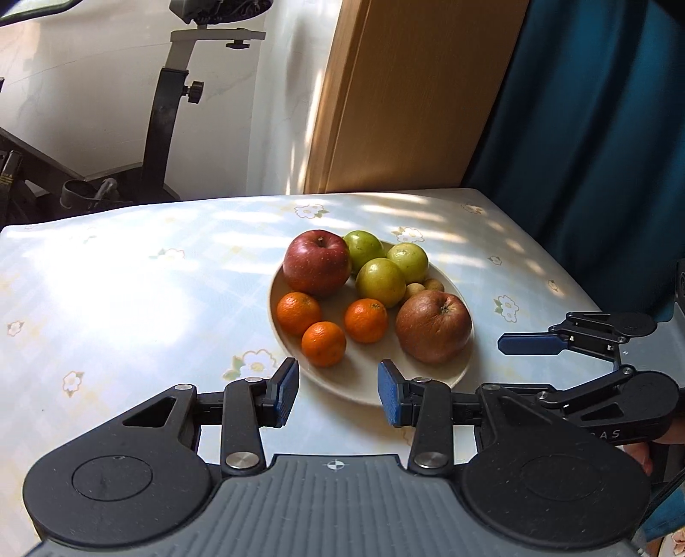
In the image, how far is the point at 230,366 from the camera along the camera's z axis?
24.4 centimetres

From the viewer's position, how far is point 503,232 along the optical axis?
0.504 meters

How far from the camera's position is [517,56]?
0.402m

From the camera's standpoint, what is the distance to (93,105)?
61.6 centimetres

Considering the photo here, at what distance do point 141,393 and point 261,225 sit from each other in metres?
0.243

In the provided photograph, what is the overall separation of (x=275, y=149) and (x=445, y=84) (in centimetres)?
44.6

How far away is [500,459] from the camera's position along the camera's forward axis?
0.055 m

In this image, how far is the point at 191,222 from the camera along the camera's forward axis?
14.20 inches

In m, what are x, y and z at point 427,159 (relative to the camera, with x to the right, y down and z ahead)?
(0.166, -0.236, 0.532)

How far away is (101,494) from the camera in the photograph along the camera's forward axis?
3.9 centimetres

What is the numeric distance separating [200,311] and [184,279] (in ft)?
0.152

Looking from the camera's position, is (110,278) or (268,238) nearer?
(110,278)

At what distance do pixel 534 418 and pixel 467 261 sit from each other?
1.220ft

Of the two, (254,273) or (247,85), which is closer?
(254,273)

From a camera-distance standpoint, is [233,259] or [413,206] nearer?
[233,259]

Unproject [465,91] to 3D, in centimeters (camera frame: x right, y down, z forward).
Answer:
(22.2, -33.9, 44.2)

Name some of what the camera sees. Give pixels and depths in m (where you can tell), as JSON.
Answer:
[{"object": "cream plate", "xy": [372, 365]}, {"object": "shiny red apple", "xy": [317, 261], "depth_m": 0.264}, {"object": "wrinkled brownish-red apple", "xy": [431, 325], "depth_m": 0.248}]

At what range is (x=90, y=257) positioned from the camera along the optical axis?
0.285 m
